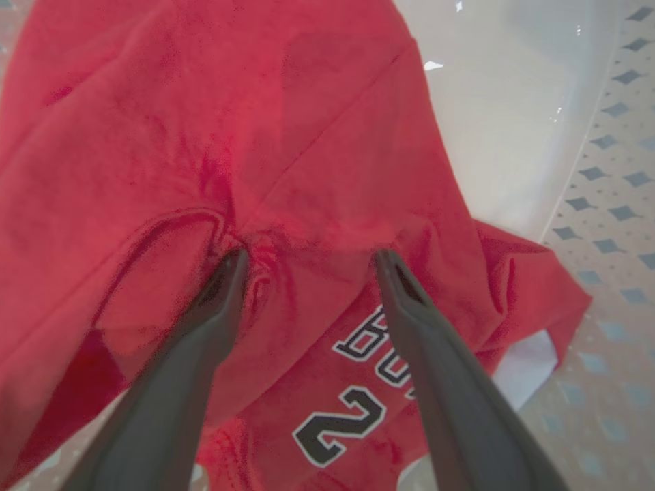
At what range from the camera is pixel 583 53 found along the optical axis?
123 millimetres

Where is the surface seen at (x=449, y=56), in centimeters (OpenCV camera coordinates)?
(5.3, -8.2, 14.1)

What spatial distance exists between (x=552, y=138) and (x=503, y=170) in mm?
21

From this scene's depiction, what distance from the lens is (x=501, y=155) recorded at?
147mm

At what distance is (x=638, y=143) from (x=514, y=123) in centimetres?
5.0

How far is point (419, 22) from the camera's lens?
0.14 meters

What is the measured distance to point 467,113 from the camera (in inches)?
5.76

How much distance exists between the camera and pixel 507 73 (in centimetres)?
14.1

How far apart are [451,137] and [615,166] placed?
0.06m

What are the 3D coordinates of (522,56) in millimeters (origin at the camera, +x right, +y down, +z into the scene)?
(83, -81, 138)

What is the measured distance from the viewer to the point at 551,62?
0.13m

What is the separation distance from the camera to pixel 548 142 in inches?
5.27

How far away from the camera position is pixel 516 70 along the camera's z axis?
0.14 meters

